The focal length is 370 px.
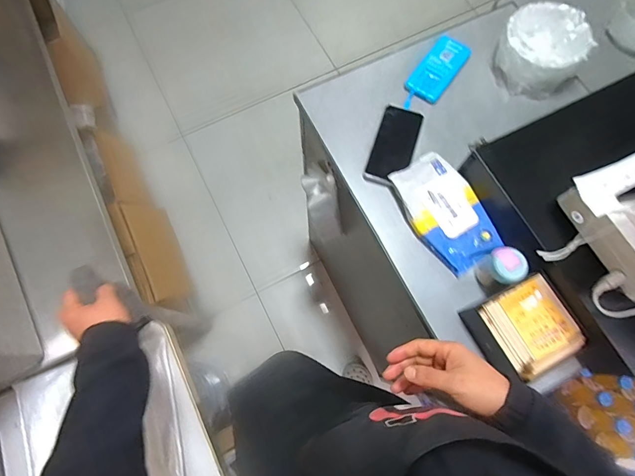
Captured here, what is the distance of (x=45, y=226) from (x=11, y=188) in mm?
109

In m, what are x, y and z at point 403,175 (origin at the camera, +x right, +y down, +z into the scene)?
(0.141, -0.102, 0.612)

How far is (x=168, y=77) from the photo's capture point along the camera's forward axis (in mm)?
1661

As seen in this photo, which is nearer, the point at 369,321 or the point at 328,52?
the point at 369,321

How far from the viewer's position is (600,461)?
37.2 centimetres

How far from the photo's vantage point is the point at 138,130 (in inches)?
59.56

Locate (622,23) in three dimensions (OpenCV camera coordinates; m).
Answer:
(0.629, -0.442, 0.774)

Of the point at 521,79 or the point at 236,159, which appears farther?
the point at 236,159

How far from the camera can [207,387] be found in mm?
1061

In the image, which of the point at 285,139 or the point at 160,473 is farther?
the point at 285,139

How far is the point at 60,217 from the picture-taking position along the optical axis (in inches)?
31.06

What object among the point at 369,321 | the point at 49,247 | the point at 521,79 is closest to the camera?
the point at 521,79

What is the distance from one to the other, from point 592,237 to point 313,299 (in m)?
1.057

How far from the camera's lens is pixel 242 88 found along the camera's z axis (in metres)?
1.679

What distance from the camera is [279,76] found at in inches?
66.73

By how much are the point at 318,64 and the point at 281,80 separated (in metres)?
0.180

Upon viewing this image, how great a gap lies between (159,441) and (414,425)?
515mm

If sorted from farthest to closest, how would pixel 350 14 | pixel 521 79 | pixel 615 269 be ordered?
pixel 350 14 > pixel 521 79 > pixel 615 269

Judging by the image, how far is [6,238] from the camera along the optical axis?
71.8cm

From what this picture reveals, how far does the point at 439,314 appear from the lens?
0.589m

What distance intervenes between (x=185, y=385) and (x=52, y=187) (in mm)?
517

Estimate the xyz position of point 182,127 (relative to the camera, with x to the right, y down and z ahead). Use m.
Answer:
(-0.569, -0.465, 1.559)

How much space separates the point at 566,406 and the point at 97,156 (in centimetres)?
135.3
